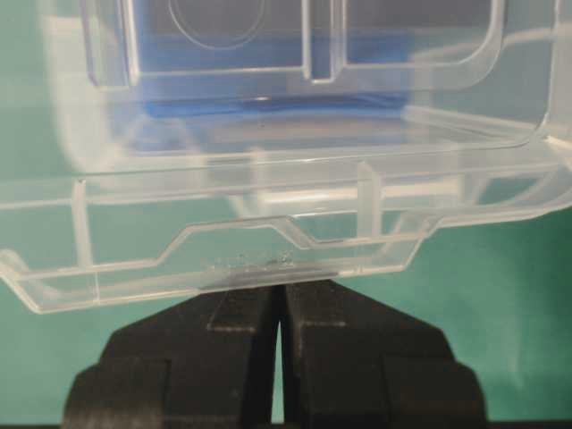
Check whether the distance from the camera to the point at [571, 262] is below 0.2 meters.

no

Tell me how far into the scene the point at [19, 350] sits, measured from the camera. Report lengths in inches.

Around 13.4 inches.

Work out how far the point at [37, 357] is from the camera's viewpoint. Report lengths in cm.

Maybe 34.2 centimeters.

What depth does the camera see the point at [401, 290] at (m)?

Looks like 0.356 meters.

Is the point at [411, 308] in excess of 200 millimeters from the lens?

yes

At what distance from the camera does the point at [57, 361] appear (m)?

Maybe 0.344 meters.

